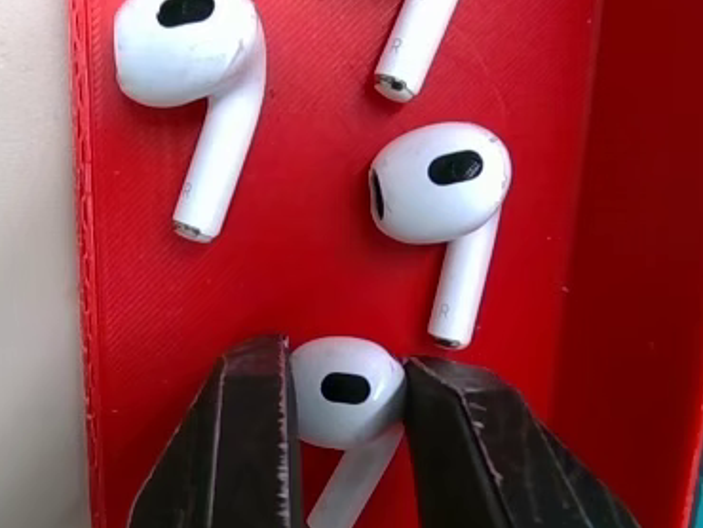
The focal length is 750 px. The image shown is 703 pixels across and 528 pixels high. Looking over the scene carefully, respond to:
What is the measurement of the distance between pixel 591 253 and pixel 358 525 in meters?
0.05

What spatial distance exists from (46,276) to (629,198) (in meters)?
0.08

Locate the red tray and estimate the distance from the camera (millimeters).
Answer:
[610,156], 105 millimeters

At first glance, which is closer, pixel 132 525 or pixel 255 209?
pixel 132 525

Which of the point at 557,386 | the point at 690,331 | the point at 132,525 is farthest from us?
the point at 557,386

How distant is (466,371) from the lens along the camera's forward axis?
91 mm

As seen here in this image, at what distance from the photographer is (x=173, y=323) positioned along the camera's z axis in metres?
0.10

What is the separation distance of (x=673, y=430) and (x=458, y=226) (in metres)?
0.04

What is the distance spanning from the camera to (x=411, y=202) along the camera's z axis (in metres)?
0.10

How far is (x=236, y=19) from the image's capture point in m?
0.08

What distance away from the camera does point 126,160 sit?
0.316ft

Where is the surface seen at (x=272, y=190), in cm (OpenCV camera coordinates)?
(-1.1, -1.0, 10.1)

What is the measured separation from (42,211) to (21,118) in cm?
1.2

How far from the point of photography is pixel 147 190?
98 mm

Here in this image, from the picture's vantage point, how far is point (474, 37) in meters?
0.10

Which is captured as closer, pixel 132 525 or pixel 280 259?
pixel 132 525

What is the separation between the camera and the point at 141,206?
0.321ft

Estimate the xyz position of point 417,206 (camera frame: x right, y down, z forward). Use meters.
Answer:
(0.008, -0.007, 0.097)
